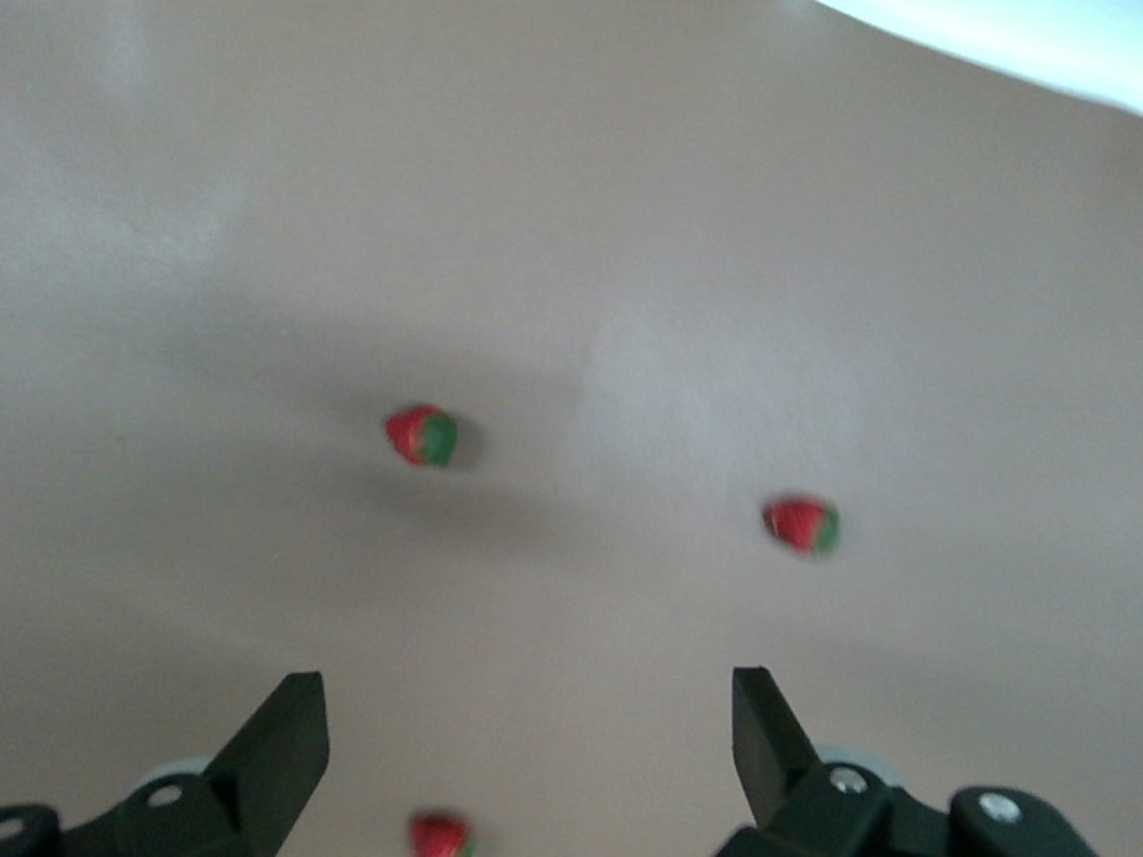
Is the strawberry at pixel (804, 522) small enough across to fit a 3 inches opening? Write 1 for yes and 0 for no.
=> 1
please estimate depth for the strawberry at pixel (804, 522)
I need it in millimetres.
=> approx. 361 millimetres
